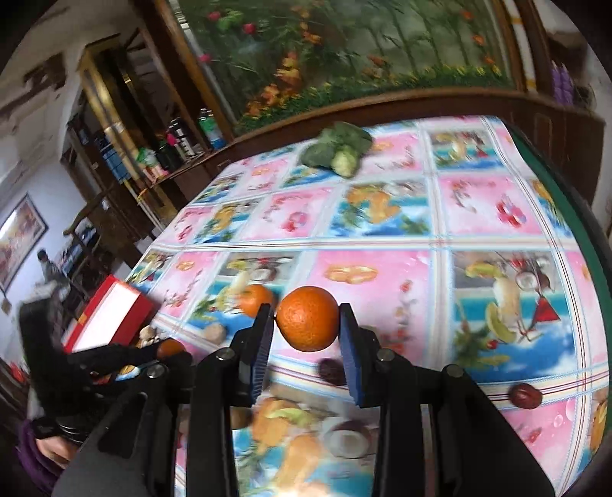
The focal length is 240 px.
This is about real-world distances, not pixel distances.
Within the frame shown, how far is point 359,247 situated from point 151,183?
86.66 inches

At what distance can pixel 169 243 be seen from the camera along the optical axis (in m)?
0.472

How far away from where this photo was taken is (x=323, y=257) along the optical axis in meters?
0.263

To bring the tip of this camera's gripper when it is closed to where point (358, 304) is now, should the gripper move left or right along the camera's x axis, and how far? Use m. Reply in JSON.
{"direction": "right", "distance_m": 0.048}

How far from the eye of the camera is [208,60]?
1046 mm

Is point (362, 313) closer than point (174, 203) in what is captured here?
Yes

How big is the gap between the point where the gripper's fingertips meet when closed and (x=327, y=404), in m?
0.079

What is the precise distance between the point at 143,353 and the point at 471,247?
33.7 centimetres

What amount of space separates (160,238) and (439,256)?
570mm

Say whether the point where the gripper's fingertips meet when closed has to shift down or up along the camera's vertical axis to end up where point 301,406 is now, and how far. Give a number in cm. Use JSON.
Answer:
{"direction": "down", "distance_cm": 8.1}

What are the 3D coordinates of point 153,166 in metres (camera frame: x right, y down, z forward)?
(-1.313, -0.749, 1.665)

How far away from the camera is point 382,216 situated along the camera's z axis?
0.275 meters

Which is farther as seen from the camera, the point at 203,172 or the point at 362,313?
the point at 203,172

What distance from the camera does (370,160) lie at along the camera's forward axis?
395 millimetres

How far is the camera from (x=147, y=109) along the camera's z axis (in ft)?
5.234

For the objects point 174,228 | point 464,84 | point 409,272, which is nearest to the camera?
point 409,272

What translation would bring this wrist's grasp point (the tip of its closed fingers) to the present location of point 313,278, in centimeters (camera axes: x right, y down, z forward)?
(0.9, -0.9, 11.6)

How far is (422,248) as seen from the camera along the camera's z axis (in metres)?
0.216

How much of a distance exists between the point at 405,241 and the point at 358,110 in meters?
1.061

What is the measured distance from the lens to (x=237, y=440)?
0.461ft

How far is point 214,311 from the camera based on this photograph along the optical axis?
0.871ft

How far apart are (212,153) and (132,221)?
8.764 ft

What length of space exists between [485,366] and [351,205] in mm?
256

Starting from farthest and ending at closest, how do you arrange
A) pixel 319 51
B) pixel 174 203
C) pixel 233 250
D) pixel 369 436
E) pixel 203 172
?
pixel 174 203, pixel 203 172, pixel 319 51, pixel 233 250, pixel 369 436

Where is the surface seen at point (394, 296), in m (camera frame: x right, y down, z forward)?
(0.079, 0.039, 0.193)

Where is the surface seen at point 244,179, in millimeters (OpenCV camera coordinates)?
(-149, -187, 571)

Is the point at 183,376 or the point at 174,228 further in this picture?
the point at 174,228
